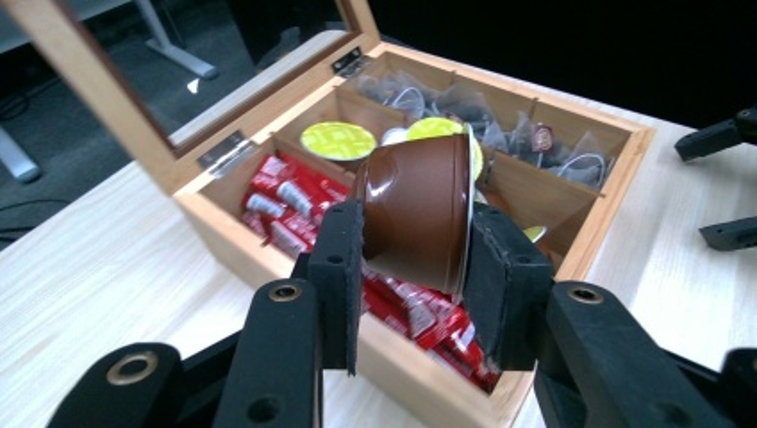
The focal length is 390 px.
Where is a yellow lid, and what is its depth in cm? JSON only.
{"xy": [338, 139], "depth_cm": 27.7}
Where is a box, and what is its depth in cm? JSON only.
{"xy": [200, 163], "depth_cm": 26.0}
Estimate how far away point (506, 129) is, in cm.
31.1
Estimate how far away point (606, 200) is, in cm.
22.3
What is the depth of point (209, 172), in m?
0.261
